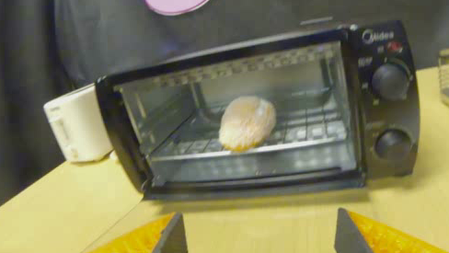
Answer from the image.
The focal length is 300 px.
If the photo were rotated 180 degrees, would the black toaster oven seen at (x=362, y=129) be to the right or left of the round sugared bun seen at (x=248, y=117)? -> Left.
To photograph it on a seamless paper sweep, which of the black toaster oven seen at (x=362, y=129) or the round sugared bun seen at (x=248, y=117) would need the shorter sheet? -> The round sugared bun.
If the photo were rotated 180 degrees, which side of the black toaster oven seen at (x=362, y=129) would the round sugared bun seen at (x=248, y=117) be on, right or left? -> Right.
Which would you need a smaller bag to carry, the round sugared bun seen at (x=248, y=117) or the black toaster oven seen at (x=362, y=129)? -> The round sugared bun.
